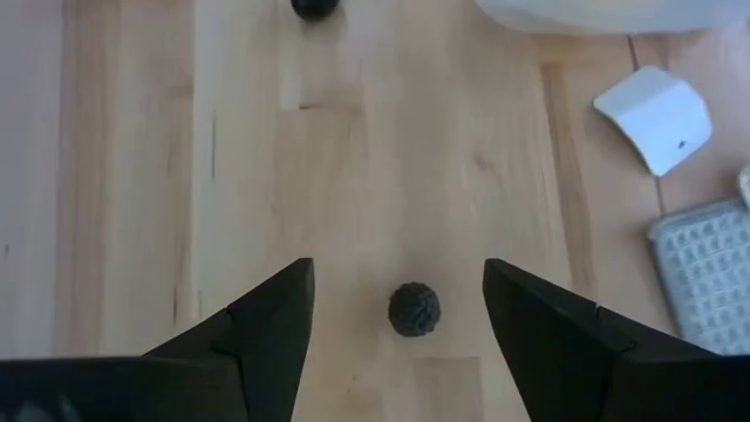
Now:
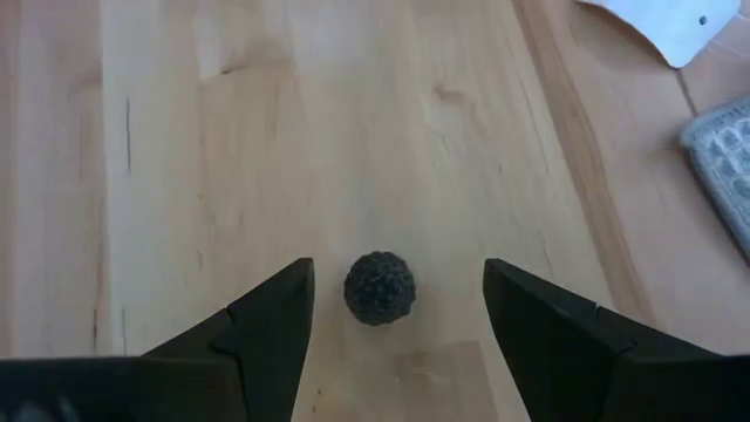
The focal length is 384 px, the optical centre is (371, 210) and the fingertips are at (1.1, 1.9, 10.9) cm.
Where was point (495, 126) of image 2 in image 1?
[515, 195]
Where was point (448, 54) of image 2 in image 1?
[488, 131]
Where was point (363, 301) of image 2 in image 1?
[401, 319]
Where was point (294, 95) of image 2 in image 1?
[360, 140]
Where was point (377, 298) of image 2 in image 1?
[414, 319]
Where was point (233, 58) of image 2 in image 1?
[310, 97]
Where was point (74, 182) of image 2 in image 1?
[164, 181]
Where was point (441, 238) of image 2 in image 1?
[463, 275]
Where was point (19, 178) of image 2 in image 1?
[114, 169]
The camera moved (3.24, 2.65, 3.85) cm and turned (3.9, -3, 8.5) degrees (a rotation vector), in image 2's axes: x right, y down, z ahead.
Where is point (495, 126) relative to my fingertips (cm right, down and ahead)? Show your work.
In image 1: (515, 195)
Lens distortion: small
Corrected for the turn = (515, 195) rotated by (-3.9, 3, -8.5) degrees = (536, 198)
Disparity in y = 198 - 126 = 72 px
Pixels from centre = 198 - 210 = -12 px
Depth = (focal length * move down - pixels from centre * move ahead) / disparity = (384 * 2.65 - (-12) * 3.85) / 72 = (1017.6 - (-46.2)) / 72 = 1063.8 / 72 = 14.8 cm
Right of the camera = (x - centre x) * depth / focal length = (495 - 371) * 14.8 / 384 = 4.8 cm
Down from the camera = (y - centre y) * depth / focal length = (126 - 210) * 14.8 / 384 = -3.2 cm
From the fingertips = (right, down, depth) - fingertips = (4.8, -3.2, 14.8) - (1.1, 1.9, 10.9) = (3.7, -5.1, 3.9) cm
If I closed now, would that point be between the fingertips? no
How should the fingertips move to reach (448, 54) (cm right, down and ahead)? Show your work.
In image 1: (488, 131)
Lens distortion: small
Corrected for the turn = (488, 131) rotated by (-3.9, 3, -8.5) degrees = (497, 139)
Disparity in y = 139 - 54 = 85 px
Pixels from centre = 139 - 210 = -71 px
Depth = (focal length * move down - pixels from centre * move ahead) / disparity = (384 * 2.65 - (-71) * 3.85) / 85 = (1017.6 - (-273.35)) / 85 = 1290.95 / 85 = 15.2 cm
Right of the camera = (x - centre x) * depth / focal length = (448 - 371) * 15.2 / 384 = 3.0 cm
Down from the camera = (y - centre y) * depth / focal length = (54 - 210) * 15.2 / 384 = -6.2 cm
From the fingertips = (right, down, depth) - fingertips = (3.0, -6.2, 15.2) - (1.1, 1.9, 10.9) = (1.9, -8.1, 4.3) cm
If I closed now, would that point be between the fingertips? no
